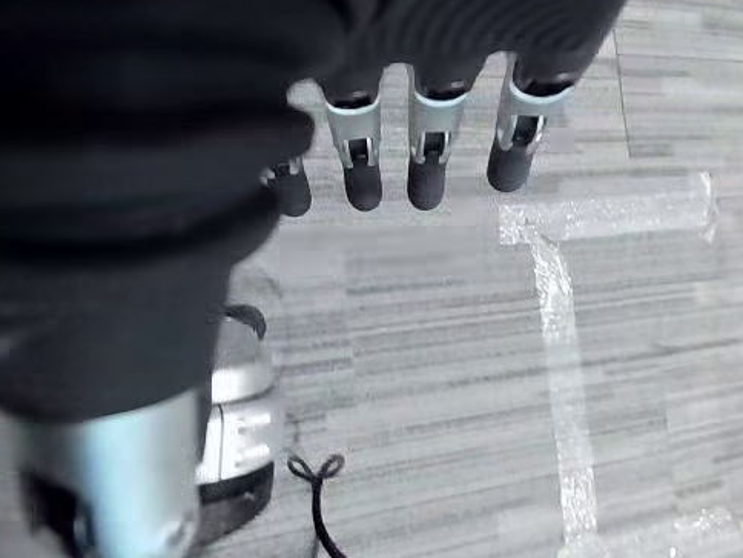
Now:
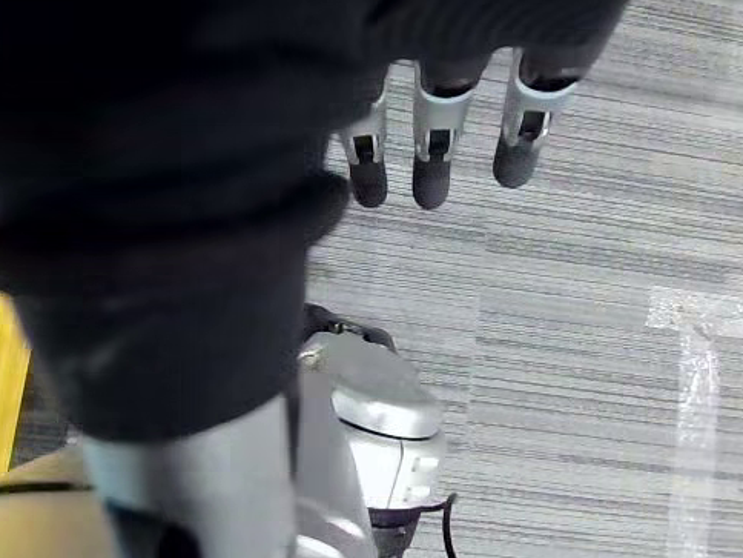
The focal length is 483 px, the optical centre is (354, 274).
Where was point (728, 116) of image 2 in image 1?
hidden
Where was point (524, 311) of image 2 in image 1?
[388, 255]
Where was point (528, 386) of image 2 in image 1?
[406, 326]
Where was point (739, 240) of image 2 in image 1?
[565, 149]
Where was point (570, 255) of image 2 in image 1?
hidden
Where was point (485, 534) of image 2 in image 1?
[394, 475]
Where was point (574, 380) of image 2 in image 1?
[447, 310]
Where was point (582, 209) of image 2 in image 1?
hidden
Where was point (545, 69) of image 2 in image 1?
on the gripper
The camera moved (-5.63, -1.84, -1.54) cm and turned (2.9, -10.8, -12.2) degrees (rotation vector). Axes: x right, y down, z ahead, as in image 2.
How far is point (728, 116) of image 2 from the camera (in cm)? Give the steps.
In image 1: hidden, so can't triangulate
Depth ≈ 64.0 cm
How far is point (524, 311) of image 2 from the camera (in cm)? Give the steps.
In image 1: (388, 255)
Lens distortion: small
With the camera's turn undone = (388, 255) rotated by (-2.9, 10.8, 12.2) degrees = (482, 297)
Parallax in x = 482 - 524 = -42 px
Pixels from centre = 482 - 354 = 128 px
Depth = (focal length * move right - pixels from centre * move ahead) / parallax = (483 * (-5.63) - 128 * (-1.54)) / (-42) = (-2719.29 - (-197.12)) / (-42) = -2522.17 / (-42) = 60.1 cm
